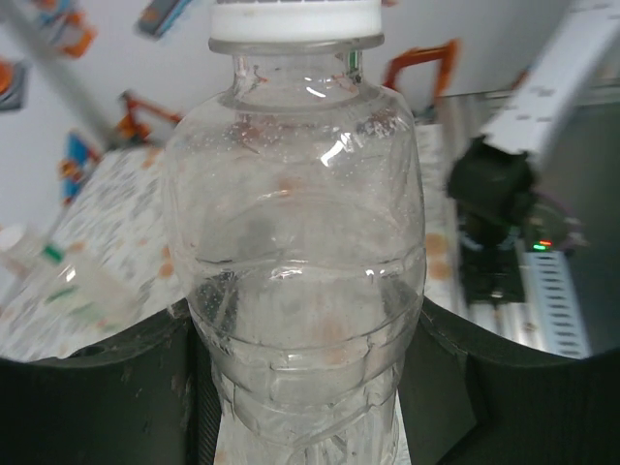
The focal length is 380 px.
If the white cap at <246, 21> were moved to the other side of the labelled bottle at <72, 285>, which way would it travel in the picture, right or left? left
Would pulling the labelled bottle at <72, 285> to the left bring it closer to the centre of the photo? no
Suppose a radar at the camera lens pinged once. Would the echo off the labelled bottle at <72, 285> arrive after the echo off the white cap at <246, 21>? yes
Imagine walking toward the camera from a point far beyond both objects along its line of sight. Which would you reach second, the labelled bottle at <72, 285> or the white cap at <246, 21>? the white cap
